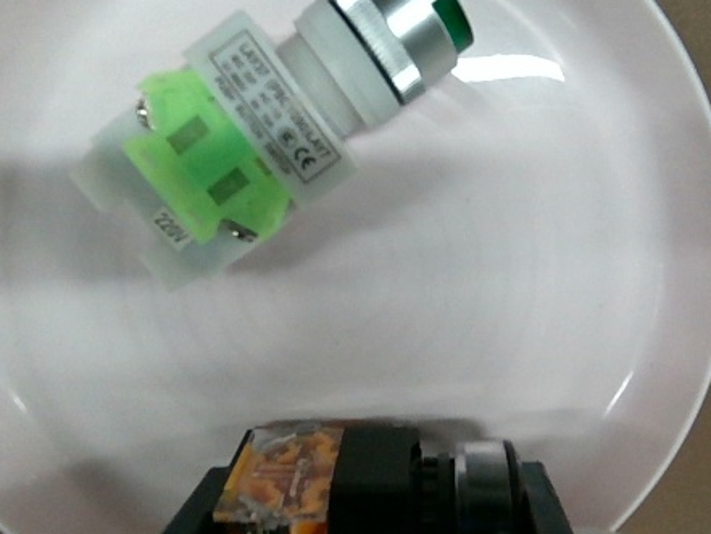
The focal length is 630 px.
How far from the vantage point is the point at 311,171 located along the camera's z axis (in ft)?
0.391

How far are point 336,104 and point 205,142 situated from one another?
0.026 metres

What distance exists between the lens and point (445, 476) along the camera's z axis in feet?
0.449

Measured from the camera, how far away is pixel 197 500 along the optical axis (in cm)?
13.9

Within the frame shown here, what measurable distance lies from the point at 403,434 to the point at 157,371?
6.3 centimetres

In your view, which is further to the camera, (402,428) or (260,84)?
(402,428)

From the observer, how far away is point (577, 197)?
147 millimetres

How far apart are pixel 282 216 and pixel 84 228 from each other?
5.7 cm

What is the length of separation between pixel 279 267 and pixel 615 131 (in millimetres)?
86

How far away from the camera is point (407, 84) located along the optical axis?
12.2 centimetres

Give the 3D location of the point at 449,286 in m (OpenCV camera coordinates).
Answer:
(0.023, 0.005, 0.154)

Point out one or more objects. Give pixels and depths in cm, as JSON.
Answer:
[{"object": "pink plate", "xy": [607, 113], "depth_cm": 13.8}, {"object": "green-and-white switch", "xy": [276, 129], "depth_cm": 11.8}, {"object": "orange switch", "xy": [357, 517], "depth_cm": 12.8}]

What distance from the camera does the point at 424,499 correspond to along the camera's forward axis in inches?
5.26

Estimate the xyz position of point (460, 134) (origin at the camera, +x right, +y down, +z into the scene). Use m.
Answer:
(0.025, -0.031, 0.145)

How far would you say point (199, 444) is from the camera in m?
0.163

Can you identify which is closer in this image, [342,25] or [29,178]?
[342,25]

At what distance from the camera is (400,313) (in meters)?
0.156
